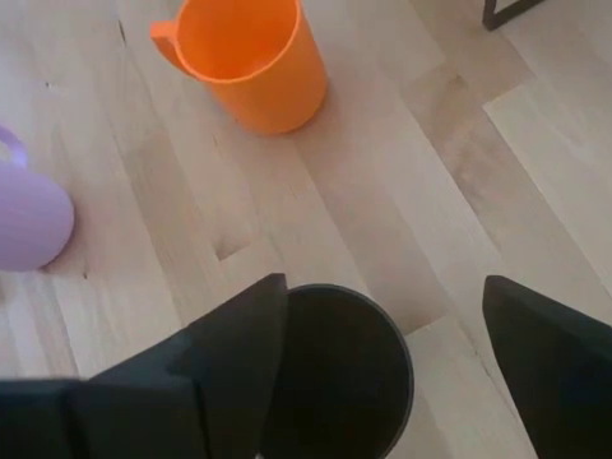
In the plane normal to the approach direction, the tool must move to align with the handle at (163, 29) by 14.0 cm to the left and 8.4 cm up.
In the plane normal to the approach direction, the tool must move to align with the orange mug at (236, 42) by 9.8 cm to the left and 7.8 cm up.
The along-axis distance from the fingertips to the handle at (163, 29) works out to 21.2 cm.
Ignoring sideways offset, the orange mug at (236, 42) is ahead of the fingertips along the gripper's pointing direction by 23.7 cm.
